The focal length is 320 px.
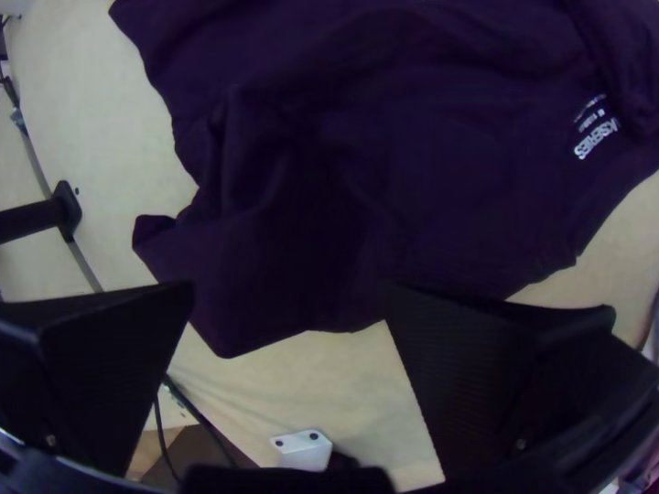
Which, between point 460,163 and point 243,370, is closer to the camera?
point 460,163

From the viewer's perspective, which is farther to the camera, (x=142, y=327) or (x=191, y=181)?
(x=191, y=181)

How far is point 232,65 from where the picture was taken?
0.146 m

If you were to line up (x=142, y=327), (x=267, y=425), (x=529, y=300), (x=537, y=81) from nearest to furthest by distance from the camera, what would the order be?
(x=142, y=327), (x=537, y=81), (x=529, y=300), (x=267, y=425)

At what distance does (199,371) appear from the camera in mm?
242

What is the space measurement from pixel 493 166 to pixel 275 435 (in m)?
0.273

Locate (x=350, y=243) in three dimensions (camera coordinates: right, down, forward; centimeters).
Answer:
(1.1, -0.2, 17.0)

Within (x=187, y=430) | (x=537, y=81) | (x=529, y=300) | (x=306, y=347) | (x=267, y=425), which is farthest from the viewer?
(x=187, y=430)

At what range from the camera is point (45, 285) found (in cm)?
27.8

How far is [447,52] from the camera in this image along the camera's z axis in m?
0.127

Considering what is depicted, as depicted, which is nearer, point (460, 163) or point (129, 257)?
point (460, 163)

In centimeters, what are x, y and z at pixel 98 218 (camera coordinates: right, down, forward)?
(-19.6, -1.9, 21.5)

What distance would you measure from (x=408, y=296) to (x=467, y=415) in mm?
41

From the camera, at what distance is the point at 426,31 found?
118mm

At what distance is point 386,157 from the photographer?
0.158 metres

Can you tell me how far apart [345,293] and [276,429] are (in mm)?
165

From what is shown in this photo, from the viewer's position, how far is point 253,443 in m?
0.261

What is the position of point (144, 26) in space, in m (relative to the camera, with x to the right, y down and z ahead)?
(-0.115, -0.138, 0.137)

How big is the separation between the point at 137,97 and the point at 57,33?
170mm

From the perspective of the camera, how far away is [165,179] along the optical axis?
0.625 feet

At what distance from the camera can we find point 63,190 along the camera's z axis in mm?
212

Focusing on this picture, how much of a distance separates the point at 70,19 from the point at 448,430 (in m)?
0.393

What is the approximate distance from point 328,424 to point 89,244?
0.865 feet
